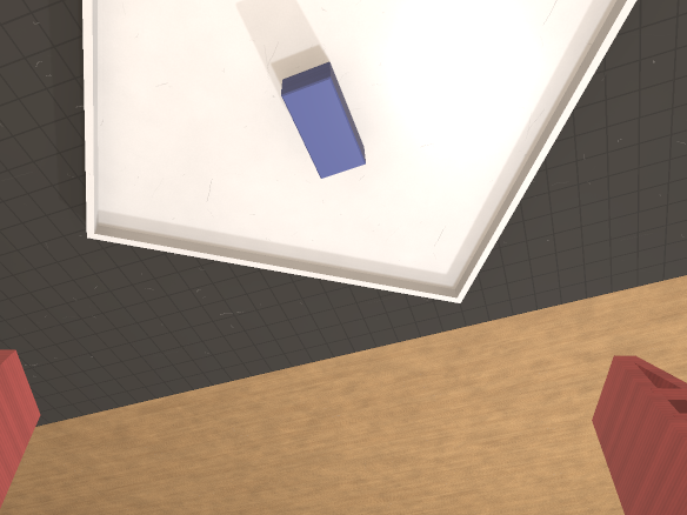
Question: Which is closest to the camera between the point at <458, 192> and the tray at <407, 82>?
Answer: the tray at <407, 82>

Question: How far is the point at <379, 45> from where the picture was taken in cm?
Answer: 28.1 cm

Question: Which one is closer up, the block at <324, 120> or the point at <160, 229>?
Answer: the block at <324, 120>

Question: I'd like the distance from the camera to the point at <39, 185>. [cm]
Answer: 33.1 cm

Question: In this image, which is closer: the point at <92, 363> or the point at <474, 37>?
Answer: the point at <474, 37>

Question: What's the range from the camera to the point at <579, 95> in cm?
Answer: 29.4 cm

